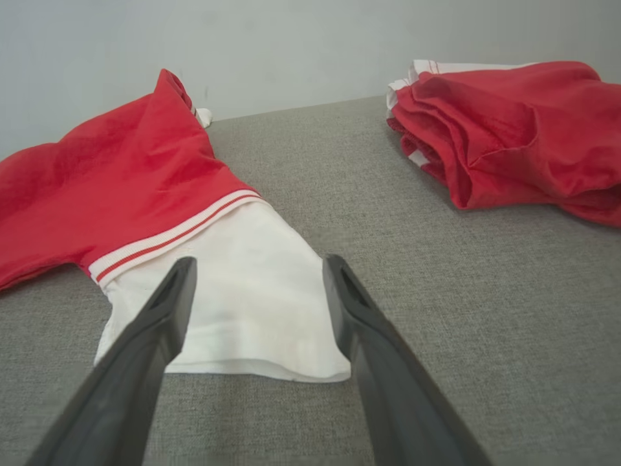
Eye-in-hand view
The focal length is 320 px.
From the camera's point of view, which is nearer: point (168, 95) or point (526, 103)? Answer: point (526, 103)
Identify whichever of point (577, 309) and point (171, 148) lies farther from the camera. Answer: point (171, 148)
Quick one: point (251, 443) nearer the lens than point (27, 136)? (yes/no) Answer: yes
is point (102, 109) further away than 400 mm from cam
(yes/no) Answer: yes
If you measured straight from point (251, 443) to point (171, 148) with a ruler, what would you get, in millimetres? Answer: 220
